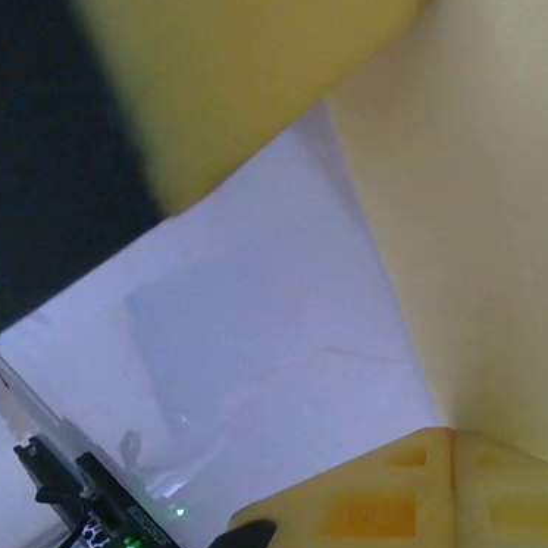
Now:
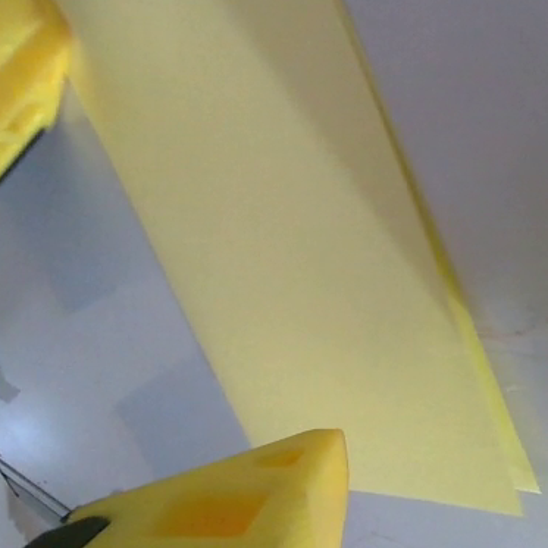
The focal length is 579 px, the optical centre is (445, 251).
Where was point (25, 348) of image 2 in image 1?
[119, 355]
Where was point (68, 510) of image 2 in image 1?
[80, 444]
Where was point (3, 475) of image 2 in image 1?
out of view
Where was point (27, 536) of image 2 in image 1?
[9, 424]
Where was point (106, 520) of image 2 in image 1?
on the gripper
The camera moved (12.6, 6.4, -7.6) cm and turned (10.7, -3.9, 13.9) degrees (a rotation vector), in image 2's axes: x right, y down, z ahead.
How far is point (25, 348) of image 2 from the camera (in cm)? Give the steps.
Match in image 1: (119, 355)
Lens distortion: too large to triangulate
Depth by eye ≈ 30.9 cm
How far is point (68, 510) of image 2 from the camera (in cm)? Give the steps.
Match in image 1: (80, 444)
Lens distortion: small
Without the rotation = (80, 444) rotated by (-10.7, 3.9, -13.9) degrees = (173, 648)
Parallax in y = 648 − 510 = 138 px
Pixels from centre = 648 − 251 = 397 px
Depth = (focal length × move down − pixels from centre × move ahead) / parallax = (579 × 6.4 − 397 × (-7.6)) / 138 = (3705.6 − (-3017.2)) / 138 = 6722.8 / 138 = 48.7 cm
